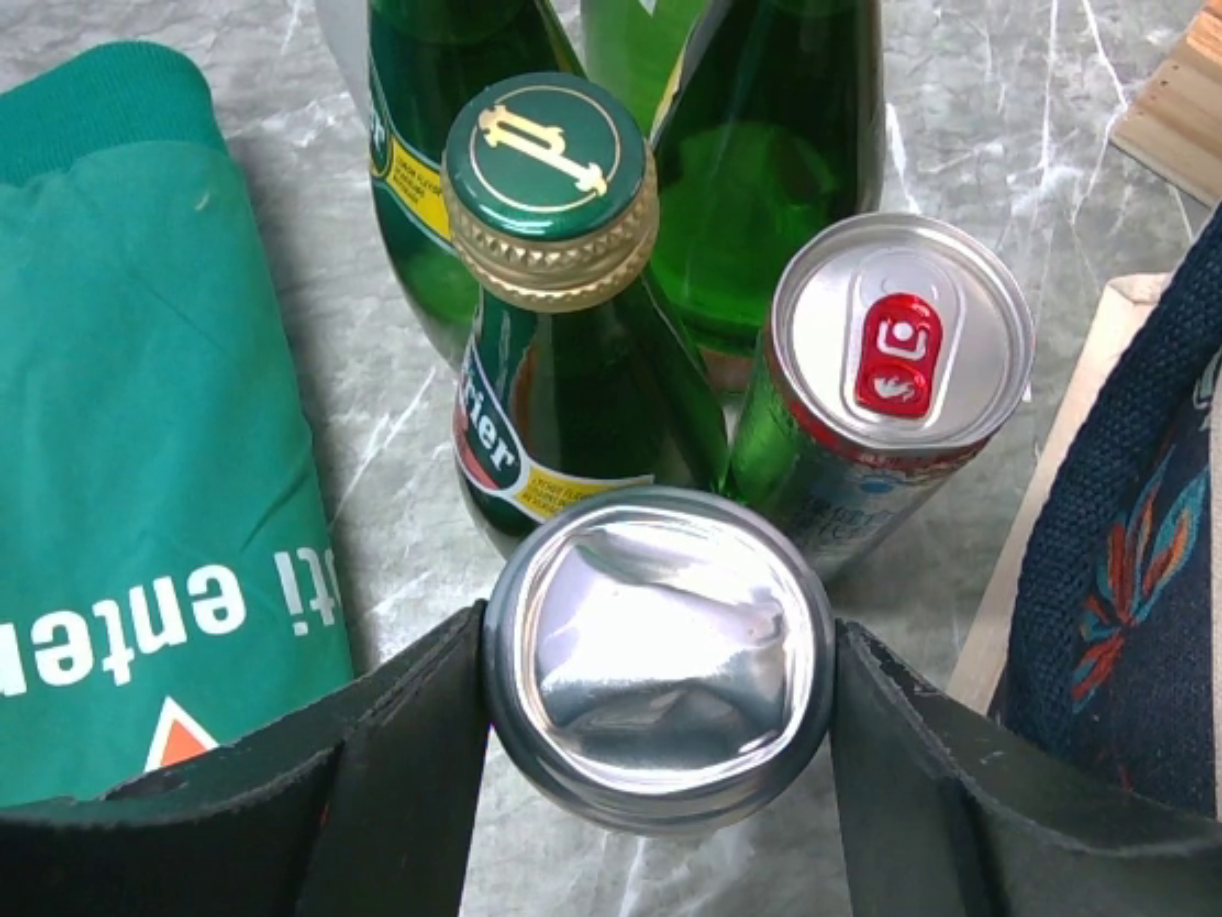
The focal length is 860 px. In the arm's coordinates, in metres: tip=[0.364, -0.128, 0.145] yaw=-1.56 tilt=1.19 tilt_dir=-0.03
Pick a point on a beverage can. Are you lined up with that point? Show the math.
Beverage can: pixel (662, 663)
Spot straight below the gripper: (666, 635)
Offset right in the image: about -0.001 m
Offset up in the image: about -0.008 m
Image right, in the arm's axes = (cos(yaw), sin(yaw)) = (cos(-1.56), sin(-1.56)) = (0.011, -1.000)
Image up, in the arm's axes = (-sin(yaw), cos(yaw)) = (1.000, 0.011)
Move = offset right * image right + offset up * image up = -0.001 * (0.011, -1.000) + (-0.008) * (1.000, 0.011) = (-0.008, 0.001) m
New position = tip + move = (0.364, -0.128) + (-0.008, 0.001) = (0.356, -0.127) m
Length of the move = sqrt((-0.008)^2 + 0.001^2) = 0.008 m
Lined up (within 0.02 m)? 0.008 < 0.02, so yes
